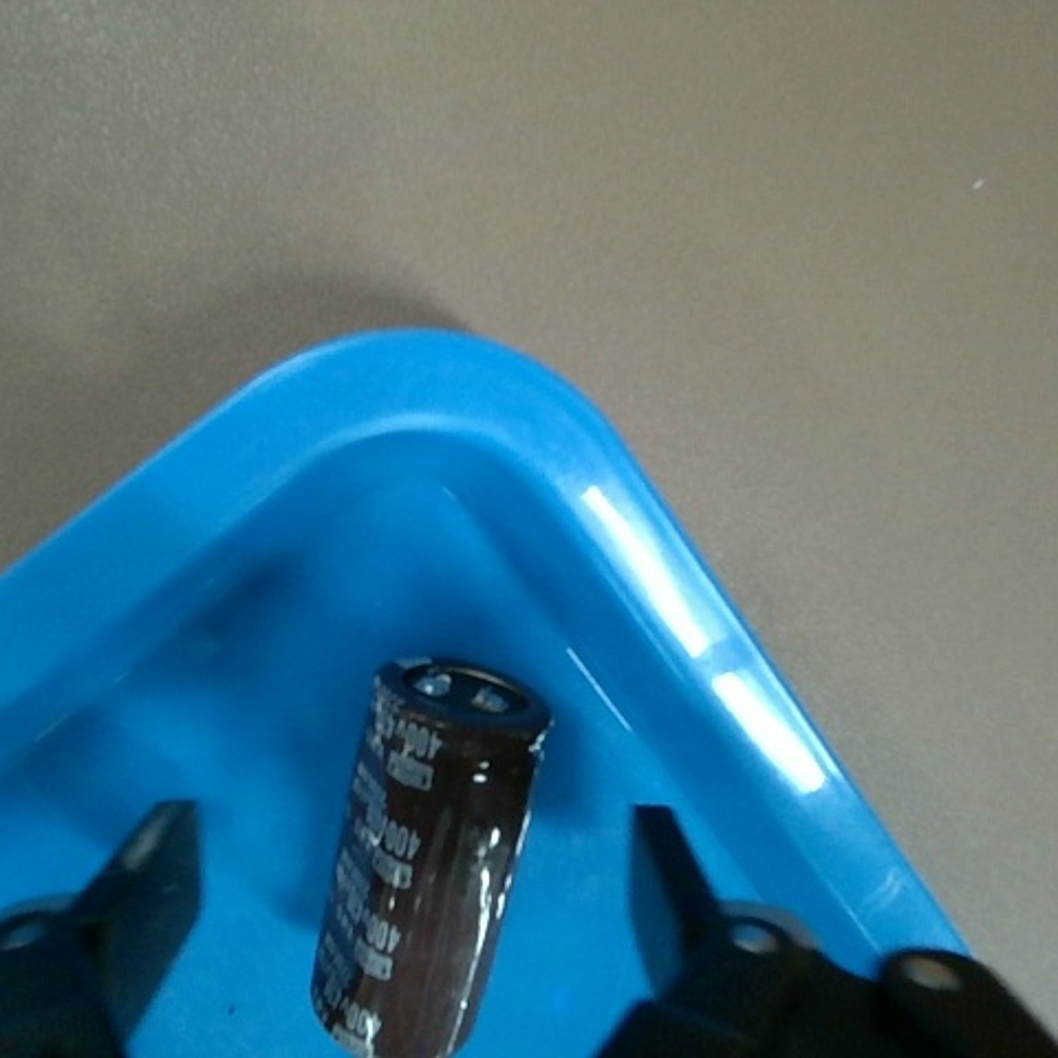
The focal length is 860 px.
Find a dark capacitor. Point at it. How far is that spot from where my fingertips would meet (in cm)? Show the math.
Where the fingertips would meet: at (414, 861), depth ≈ 16.4 cm
Dark capacitor: at (433, 860), depth ≈ 12.8 cm
Ahead = object depth - fingertip depth = 12.8 - 16.4 = -3.6 cm
Right of the fingertips ≈ 0.5 cm
Down from the fingertips ≈ -1.4 cm
Total distance = √(ahead² + right² + down²) = √((-3.6)² + 0.5² + (-1.4)²) = 3.9 cm
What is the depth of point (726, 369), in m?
0.15
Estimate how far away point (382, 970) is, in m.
0.13
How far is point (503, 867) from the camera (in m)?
0.13
